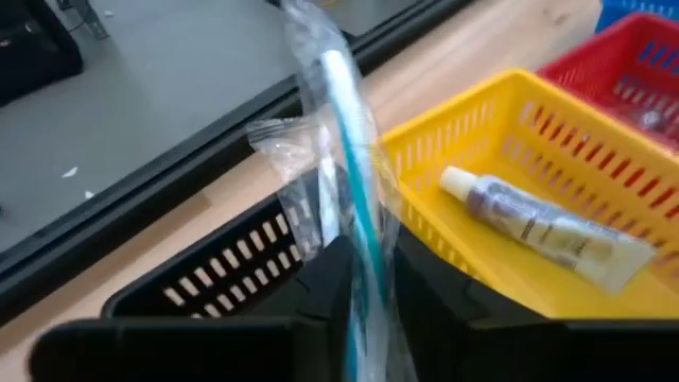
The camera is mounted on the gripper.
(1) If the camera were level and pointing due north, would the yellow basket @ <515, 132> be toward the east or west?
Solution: east
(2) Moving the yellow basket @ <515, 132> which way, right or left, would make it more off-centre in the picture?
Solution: right
